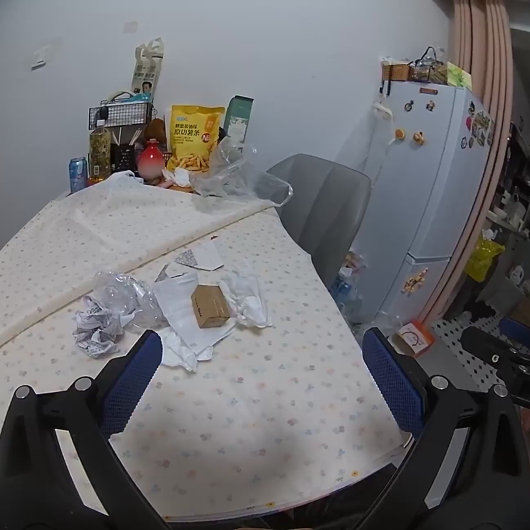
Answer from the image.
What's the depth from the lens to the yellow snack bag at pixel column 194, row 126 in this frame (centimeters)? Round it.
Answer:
79 centimeters
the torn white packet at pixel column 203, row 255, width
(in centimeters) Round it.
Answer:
4 centimeters
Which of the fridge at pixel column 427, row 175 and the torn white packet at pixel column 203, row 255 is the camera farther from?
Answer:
the fridge
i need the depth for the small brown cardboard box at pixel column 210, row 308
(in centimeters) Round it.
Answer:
28 centimeters
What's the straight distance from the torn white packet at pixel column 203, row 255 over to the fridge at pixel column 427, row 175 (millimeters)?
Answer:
1043 millimeters
